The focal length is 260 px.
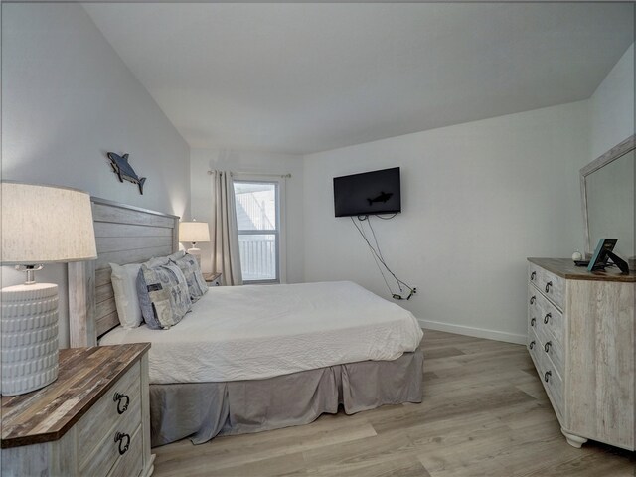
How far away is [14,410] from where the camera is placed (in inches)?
30.4

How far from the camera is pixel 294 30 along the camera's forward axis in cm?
165

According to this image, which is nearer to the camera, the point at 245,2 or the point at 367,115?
the point at 245,2

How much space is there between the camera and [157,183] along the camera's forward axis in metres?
2.63

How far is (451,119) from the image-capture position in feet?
9.73

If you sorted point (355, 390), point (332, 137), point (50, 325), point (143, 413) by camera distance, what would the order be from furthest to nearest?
1. point (332, 137)
2. point (355, 390)
3. point (143, 413)
4. point (50, 325)

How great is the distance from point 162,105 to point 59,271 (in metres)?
1.94

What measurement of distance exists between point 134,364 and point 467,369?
2484 millimetres

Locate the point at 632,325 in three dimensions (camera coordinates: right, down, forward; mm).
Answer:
(1610, 445, 1349)

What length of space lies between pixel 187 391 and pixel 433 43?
8.89ft

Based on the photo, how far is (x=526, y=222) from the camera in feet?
9.18

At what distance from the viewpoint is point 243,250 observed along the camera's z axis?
13.5 ft

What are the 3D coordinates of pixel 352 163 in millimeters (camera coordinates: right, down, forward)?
(494, -1082, 3801)

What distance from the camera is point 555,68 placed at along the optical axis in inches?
80.7

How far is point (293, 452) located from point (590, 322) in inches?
69.6

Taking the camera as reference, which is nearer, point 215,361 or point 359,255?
point 215,361

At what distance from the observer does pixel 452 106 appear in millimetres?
2666

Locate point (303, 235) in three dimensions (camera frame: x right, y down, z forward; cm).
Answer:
(-23, -6, 423)

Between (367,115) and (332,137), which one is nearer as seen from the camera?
(367,115)

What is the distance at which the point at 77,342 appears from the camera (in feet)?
4.35

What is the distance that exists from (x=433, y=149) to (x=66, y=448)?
3699 millimetres

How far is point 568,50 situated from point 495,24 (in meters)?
0.70

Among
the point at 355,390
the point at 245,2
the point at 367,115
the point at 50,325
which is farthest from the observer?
the point at 367,115
